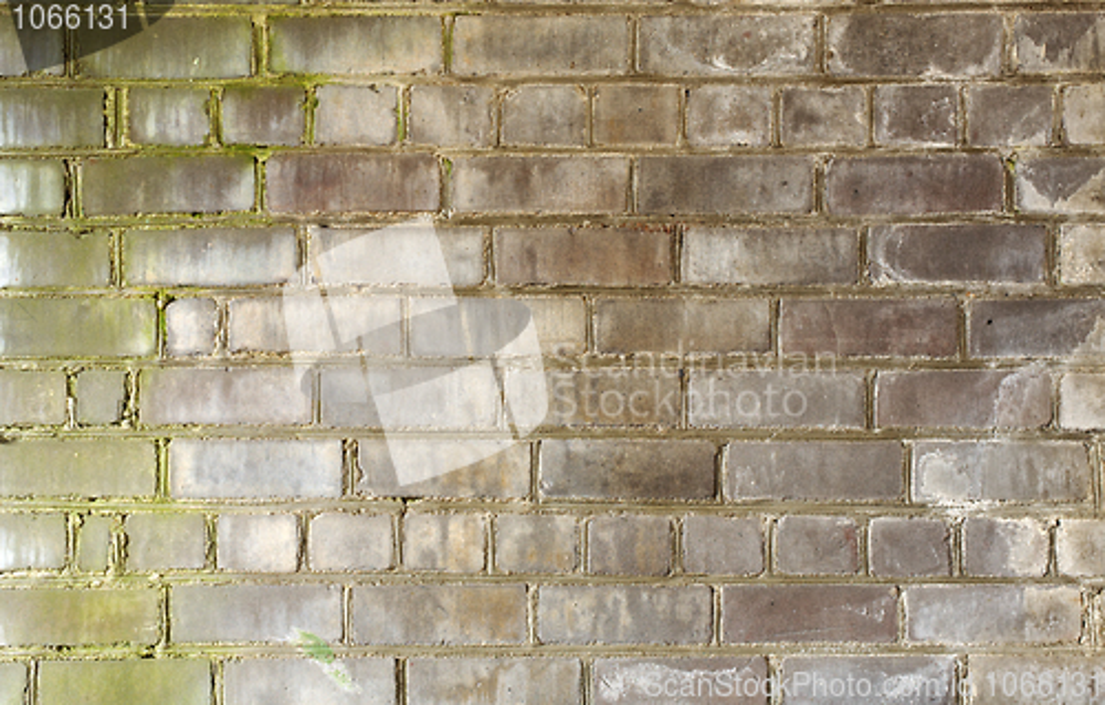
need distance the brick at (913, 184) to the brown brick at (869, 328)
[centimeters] approx. 19 centimeters
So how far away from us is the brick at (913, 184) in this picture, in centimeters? approx. 88 centimeters
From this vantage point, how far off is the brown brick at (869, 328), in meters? approx. 0.88 meters
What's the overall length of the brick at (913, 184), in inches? approx. 9 inches
